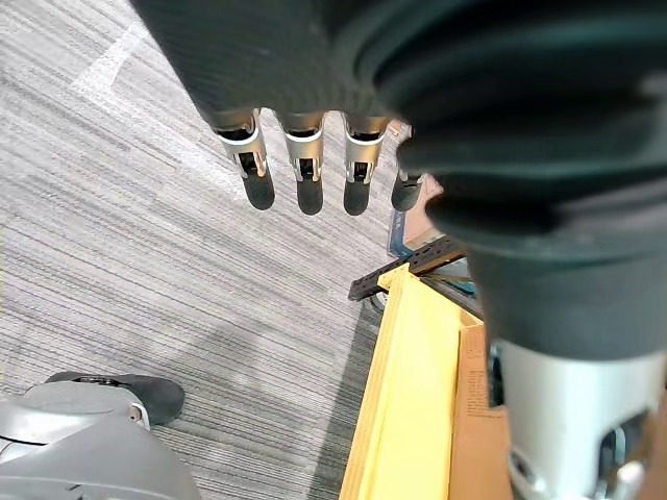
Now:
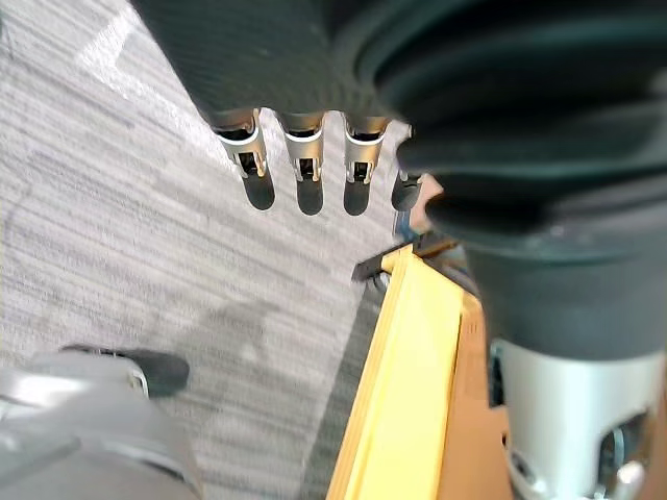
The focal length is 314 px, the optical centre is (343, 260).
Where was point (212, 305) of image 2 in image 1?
[208, 328]
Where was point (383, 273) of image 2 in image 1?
[379, 291]
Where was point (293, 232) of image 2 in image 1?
[289, 252]
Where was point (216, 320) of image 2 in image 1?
[212, 343]
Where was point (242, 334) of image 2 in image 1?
[238, 357]
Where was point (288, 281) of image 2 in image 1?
[285, 301]
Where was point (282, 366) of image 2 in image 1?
[280, 389]
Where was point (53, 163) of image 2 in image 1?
[47, 186]
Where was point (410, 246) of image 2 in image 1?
[405, 264]
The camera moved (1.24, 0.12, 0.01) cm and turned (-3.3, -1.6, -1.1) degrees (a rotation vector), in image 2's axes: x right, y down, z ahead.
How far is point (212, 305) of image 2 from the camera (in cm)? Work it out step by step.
Match in image 1: (208, 328)
Lens distortion: small
Without the rotation = (208, 328) rotated by (3.3, 1.6, 1.1) degrees = (219, 306)
Parallax in x = 219 - 212 = 7 px, too small to triangulate
Depth by eye ≈ 60.1 cm
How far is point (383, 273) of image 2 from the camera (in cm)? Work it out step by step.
Match in image 1: (379, 291)
Lens distortion: small
Without the rotation = (379, 291) rotated by (3.3, 1.6, 1.1) degrees = (387, 274)
Parallax in x = 387 - 383 = 4 px, too small to triangulate
Depth by eye ≈ 68.9 cm
